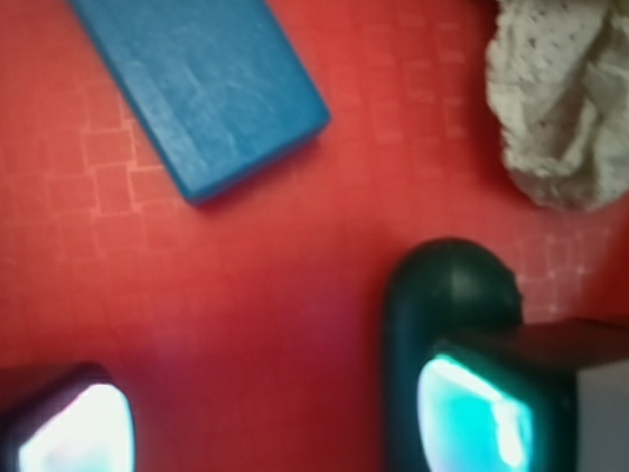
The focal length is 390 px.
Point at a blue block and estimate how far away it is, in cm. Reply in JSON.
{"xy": [196, 68], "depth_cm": 6.4}
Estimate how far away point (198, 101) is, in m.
0.064
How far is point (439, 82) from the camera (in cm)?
8.3
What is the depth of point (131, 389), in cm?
8.2
